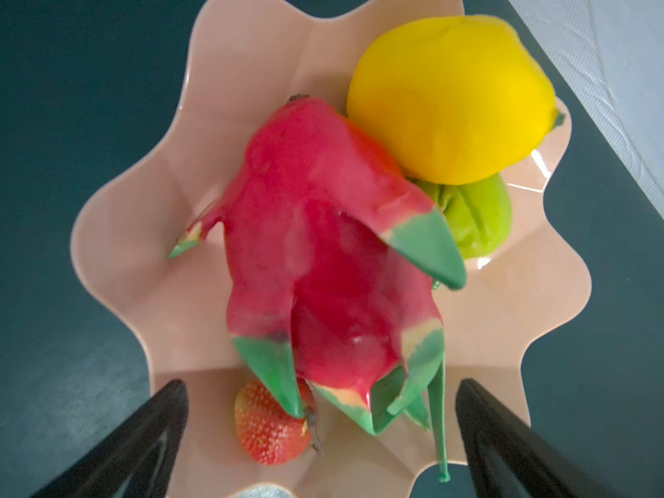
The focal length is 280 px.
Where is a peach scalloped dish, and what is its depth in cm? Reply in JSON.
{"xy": [134, 241], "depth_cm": 11.1}
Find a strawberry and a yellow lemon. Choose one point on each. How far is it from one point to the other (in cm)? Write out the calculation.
Strawberry: pixel (266, 426), depth: about 11.9 cm
Yellow lemon: pixel (450, 99), depth: about 10.1 cm
Gap across the image: about 14.1 cm
Depth gap = 11.9 - 10.1 = 1.8 cm
Distance = sqrt(gap across the image^2 + depth gap^2) = sqrt(14.1^2 + 1.8^2) = 14.2 cm
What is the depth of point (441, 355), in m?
0.11
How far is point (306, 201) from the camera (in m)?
0.09
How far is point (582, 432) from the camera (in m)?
0.28
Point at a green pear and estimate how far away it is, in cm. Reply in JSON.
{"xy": [479, 216], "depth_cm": 13.4}
